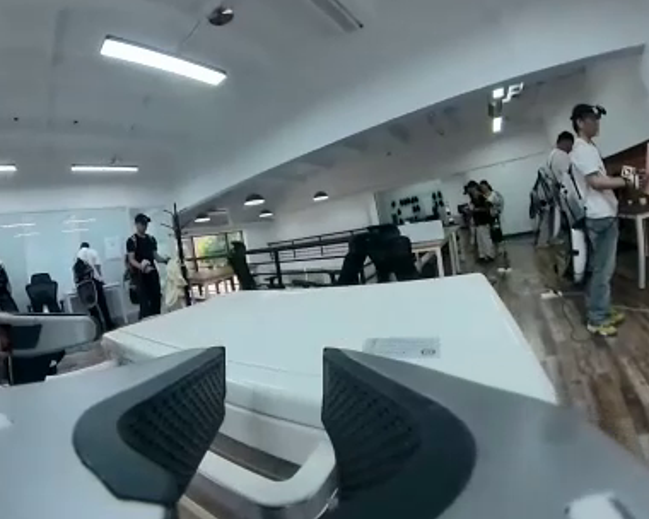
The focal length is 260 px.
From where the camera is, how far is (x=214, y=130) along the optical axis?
157.61 inches

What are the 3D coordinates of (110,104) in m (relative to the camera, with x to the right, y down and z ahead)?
(-3.251, -2.336, 2.664)

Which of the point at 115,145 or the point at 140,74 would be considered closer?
the point at 140,74

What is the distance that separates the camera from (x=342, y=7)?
1.926 m

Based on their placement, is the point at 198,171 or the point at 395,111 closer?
the point at 395,111

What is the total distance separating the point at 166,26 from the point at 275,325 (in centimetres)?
333.9

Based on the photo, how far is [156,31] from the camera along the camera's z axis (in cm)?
175.0

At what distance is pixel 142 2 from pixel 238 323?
312.8 cm

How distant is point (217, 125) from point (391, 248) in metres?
3.723

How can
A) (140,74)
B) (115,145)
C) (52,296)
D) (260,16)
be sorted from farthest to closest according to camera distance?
(115,145) > (52,296) > (140,74) > (260,16)

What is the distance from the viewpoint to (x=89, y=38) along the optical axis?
141.5 centimetres

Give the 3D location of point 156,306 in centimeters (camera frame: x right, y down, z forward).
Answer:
(-236.2, 74.0, 319.9)

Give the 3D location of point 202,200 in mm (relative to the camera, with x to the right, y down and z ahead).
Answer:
(-2396, -1138, 4595)

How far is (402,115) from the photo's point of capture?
240.7 cm

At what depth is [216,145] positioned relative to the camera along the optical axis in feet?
13.360

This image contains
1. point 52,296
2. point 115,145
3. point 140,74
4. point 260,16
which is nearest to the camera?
point 260,16

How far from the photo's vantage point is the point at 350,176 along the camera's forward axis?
5065 millimetres

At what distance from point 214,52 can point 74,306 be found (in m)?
4.642

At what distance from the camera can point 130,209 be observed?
440.6cm

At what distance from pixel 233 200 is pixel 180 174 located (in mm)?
1404

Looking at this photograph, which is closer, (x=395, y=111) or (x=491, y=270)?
(x=395, y=111)

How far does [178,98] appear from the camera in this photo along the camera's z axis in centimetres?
312.1

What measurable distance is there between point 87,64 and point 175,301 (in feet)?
10.451
